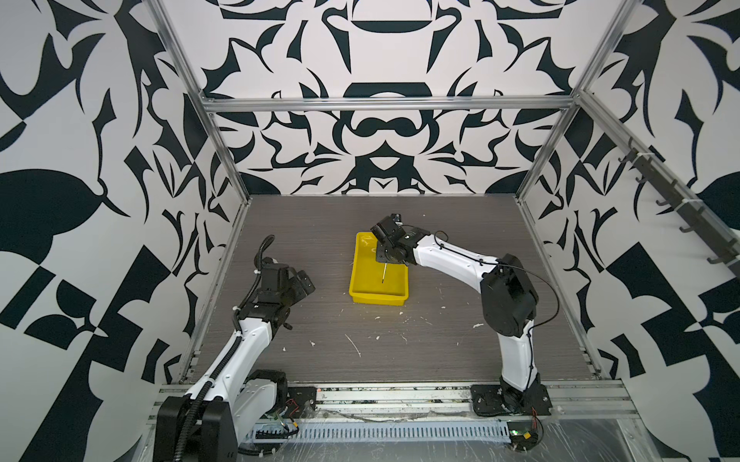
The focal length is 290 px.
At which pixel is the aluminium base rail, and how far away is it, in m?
(580, 399), 0.766 m
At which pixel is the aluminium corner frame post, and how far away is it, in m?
(224, 154), 1.094 m
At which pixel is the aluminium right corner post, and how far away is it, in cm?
(562, 124), 99.6 cm
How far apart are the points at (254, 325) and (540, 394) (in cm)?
73.7
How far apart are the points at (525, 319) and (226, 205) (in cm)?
104.3
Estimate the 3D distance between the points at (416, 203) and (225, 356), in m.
0.943
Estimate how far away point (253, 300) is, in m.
0.659
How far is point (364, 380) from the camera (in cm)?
78.7
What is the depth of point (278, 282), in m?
0.668
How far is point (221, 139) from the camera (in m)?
1.052
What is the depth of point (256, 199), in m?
1.259
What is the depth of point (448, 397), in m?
0.769
